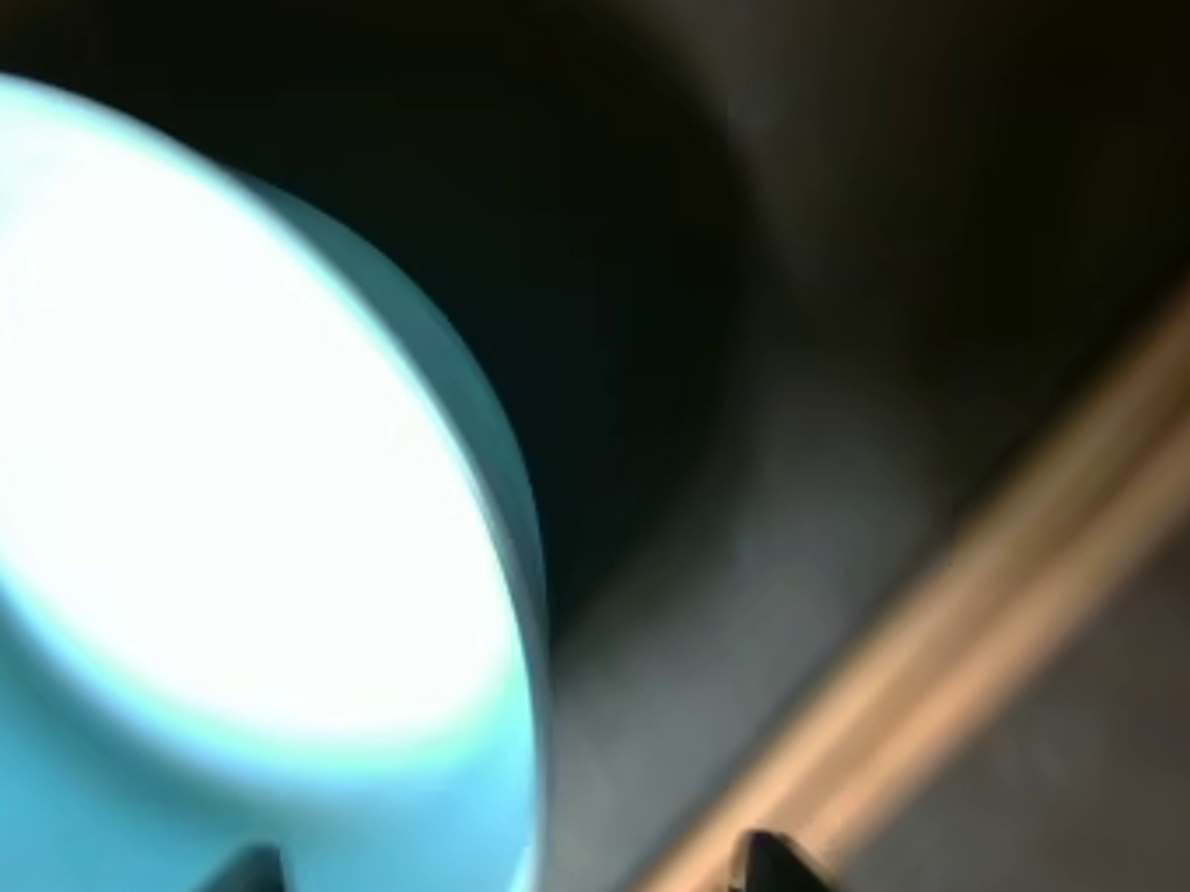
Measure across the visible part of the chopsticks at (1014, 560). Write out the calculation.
Physical span ≈ 1.7 cm
Edges: (975, 523), (1081, 625)
Span in the image = √((1081 - 975)² + (625 - 523)²) = 147 px
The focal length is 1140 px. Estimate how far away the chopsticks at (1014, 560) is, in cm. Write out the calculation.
Depth = focal length × physical span / span in the image = 1140 × 1.7 / 147 = 13.2 cm
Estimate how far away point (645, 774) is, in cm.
15.3
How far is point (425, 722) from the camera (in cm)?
15.7
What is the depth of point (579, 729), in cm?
15.3
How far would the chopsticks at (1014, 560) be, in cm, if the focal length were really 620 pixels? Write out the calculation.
Depth = focal length × physical span / span in the image = 620 × 1.7 / 147 = 7.2 cm
